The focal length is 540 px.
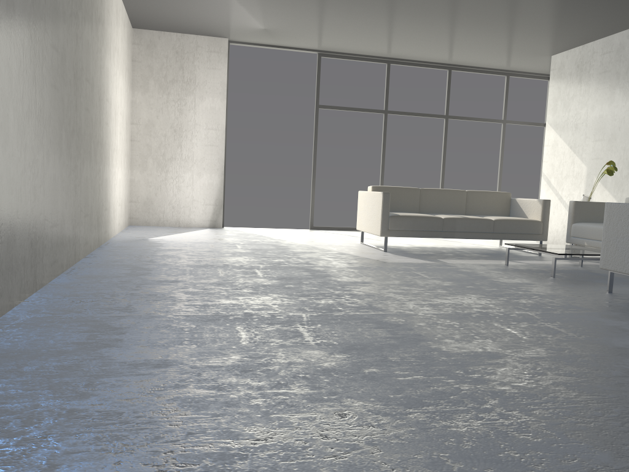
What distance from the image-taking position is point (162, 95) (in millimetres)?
7033

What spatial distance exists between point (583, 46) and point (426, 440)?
6777 millimetres

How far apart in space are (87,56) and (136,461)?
11.8 ft

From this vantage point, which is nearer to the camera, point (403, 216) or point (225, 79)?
point (403, 216)

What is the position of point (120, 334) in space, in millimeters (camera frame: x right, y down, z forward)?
(-750, 380, 2100)

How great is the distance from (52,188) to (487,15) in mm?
4728

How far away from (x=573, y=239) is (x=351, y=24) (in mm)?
3407

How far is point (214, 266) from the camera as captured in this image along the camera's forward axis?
3.94 metres

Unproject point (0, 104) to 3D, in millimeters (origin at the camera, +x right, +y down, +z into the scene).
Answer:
(-1271, -534, 2207)

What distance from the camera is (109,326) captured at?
86.9 inches

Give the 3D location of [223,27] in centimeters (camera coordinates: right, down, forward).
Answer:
(-111, -255, 665)

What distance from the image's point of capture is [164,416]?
139cm

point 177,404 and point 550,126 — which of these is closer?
point 177,404

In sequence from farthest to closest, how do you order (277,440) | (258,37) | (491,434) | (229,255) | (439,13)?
1. (258,37)
2. (439,13)
3. (229,255)
4. (491,434)
5. (277,440)

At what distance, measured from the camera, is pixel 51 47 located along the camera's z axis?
298 cm

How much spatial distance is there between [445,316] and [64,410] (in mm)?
1806

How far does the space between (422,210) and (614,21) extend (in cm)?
282

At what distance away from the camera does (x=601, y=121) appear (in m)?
6.36

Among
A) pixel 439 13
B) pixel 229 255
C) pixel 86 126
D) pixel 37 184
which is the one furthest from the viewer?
pixel 439 13

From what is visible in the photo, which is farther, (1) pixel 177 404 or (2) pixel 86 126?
(2) pixel 86 126

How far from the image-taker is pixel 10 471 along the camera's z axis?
1100 mm

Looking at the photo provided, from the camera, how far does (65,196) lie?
11.2 ft

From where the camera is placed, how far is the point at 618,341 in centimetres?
235
